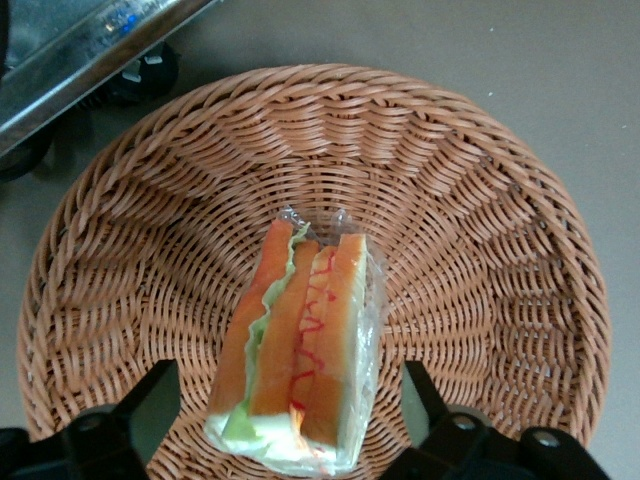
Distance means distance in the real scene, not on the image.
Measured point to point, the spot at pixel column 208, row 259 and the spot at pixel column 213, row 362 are 63 millimetres apart.
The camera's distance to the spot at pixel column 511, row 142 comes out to 182 millimetres.
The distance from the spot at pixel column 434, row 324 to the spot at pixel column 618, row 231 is 137 millimetres.
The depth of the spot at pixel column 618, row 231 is 249 millimetres.
